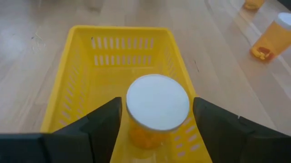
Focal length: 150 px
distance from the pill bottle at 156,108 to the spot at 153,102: 0.5 cm.
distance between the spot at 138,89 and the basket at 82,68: 8.7 cm.
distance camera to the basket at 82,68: 16.1 cm.
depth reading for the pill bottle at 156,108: 9.8 cm.
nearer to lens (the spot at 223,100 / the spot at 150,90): The spot at 150,90.
